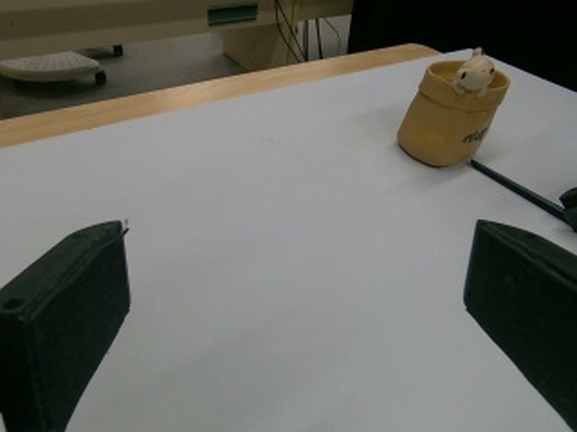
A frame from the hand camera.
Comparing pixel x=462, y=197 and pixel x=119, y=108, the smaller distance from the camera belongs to pixel x=462, y=197.
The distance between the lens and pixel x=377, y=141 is 410 mm.
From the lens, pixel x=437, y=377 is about 225 mm away.
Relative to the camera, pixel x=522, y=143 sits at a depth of 437 mm.
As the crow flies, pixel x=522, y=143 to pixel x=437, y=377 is 318 mm.
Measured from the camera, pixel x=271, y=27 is 1722 mm away.
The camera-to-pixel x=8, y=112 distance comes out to 1489 mm.
